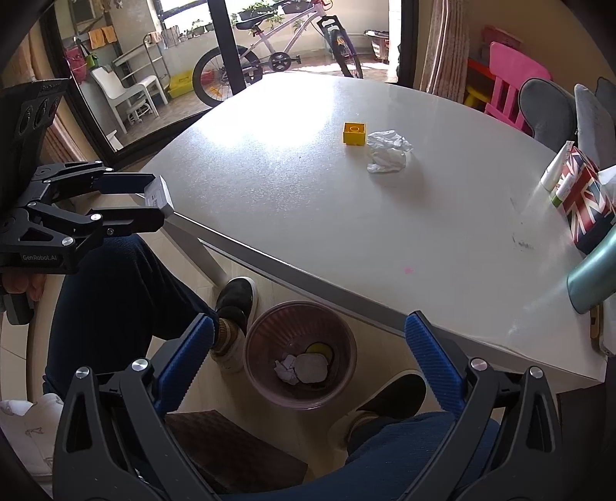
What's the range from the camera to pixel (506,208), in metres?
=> 0.232 metres.
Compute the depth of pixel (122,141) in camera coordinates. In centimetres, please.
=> 163.2 centimetres.
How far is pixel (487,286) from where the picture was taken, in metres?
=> 0.185 metres.
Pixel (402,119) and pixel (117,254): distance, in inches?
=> 18.9 inches.
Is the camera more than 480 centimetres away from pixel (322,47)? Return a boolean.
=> False
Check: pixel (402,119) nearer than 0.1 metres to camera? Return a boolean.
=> False
